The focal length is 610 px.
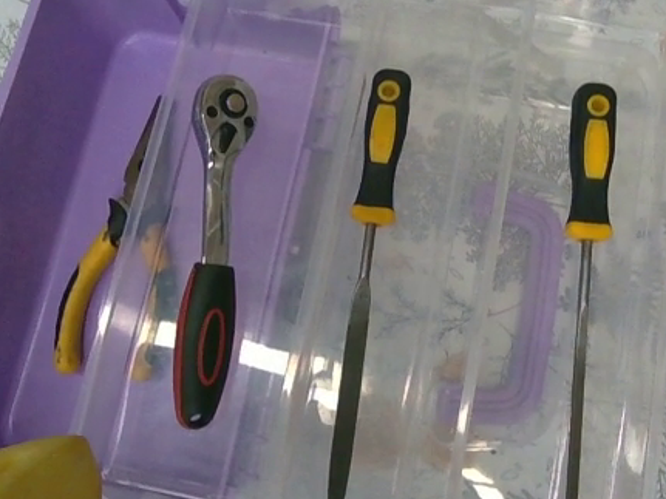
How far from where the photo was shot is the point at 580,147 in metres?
0.216

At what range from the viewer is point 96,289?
34.9cm

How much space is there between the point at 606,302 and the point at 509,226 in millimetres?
67

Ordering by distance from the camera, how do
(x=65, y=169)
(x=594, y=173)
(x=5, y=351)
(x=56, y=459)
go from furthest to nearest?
(x=65, y=169) > (x=5, y=351) > (x=594, y=173) > (x=56, y=459)

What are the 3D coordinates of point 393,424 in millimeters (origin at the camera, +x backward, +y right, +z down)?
(-321, 32, 93)

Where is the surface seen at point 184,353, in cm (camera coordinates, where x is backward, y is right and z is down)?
(-24.7, -5.8, 4.1)

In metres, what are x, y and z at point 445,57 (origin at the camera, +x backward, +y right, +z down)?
(-0.353, 0.068, -0.115)

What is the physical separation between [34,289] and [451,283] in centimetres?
22.8

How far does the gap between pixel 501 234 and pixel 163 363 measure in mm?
199

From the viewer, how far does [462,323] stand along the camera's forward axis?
327mm

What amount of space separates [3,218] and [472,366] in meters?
0.250

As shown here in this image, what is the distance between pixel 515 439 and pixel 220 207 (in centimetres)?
19.3

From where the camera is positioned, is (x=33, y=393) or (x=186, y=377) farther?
(x=33, y=393)

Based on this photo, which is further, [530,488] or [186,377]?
[530,488]

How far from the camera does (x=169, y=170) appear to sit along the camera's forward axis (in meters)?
0.349

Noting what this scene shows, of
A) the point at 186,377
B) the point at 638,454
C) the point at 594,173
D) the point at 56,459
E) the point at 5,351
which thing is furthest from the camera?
the point at 5,351

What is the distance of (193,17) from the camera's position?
26.9cm

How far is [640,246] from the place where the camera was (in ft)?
1.056

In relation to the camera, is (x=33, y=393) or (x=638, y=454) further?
(x=33, y=393)

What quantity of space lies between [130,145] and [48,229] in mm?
65

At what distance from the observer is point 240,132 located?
267 mm

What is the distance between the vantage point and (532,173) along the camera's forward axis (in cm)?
33.7

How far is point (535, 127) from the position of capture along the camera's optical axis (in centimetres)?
34.2
